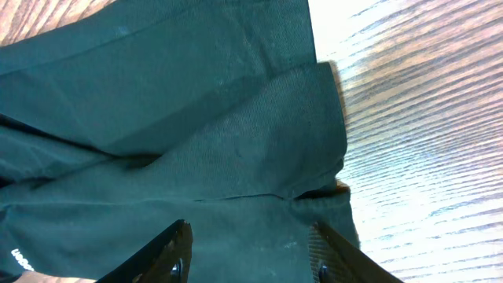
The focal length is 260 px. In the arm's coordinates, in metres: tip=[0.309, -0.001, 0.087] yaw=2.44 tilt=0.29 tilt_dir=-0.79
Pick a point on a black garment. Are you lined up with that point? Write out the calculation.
Black garment: pixel (196, 141)
Spot straight below the gripper: (288, 141)
Offset right in the image: about -0.070 m
Offset up in the image: about -0.009 m
Image right, in the arm's axes = (cos(yaw), sin(yaw)) = (cos(2.44), sin(2.44)) = (-0.764, 0.645)
Image up, in the arm's axes = (-sin(yaw), cos(yaw)) = (-0.645, -0.764)
Move = offset right * image right + offset up * image up = -0.070 * (-0.764, 0.645) + (-0.009) * (-0.645, -0.764) = (0.059, -0.038) m
Target = tip + move = (0.309, -0.001) + (0.059, -0.038) = (0.368, -0.039) m
Distance to move = sqrt(0.059^2 + (-0.038)^2) = 0.070 m
Lined up (within 0.02 m)? 0.070 >= 0.02, so no
